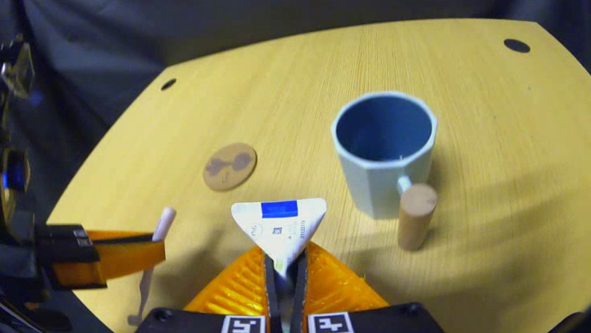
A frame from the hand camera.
how far away is the surface at (172, 20) from the camera in this shot
(in cm)

About 52.1 cm

Let me check the distance from the coaster at (230, 166) to the wooden handle at (416, 216). (in cm)

About 27.3 cm

Estimate how far the white toothpaste tube at (280, 226) lies from the toothbrush at (163, 223) in the physical scene. (in cm)

About 16.8 cm

